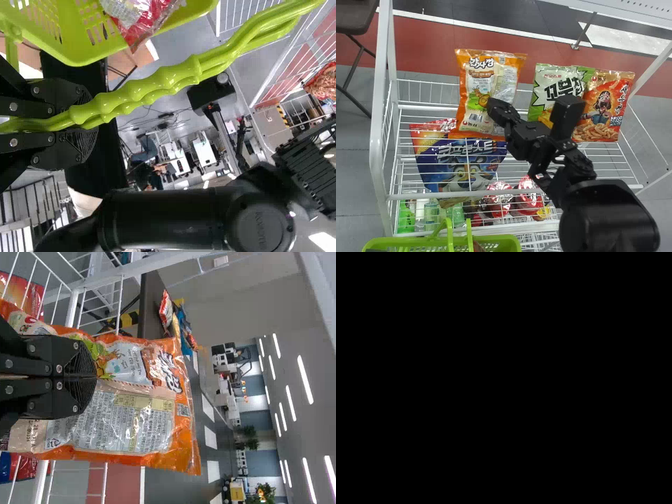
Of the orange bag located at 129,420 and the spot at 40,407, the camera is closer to the spot at 40,407.
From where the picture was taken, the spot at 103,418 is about 15.8cm away.
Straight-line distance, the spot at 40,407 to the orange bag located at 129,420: 6.4cm.
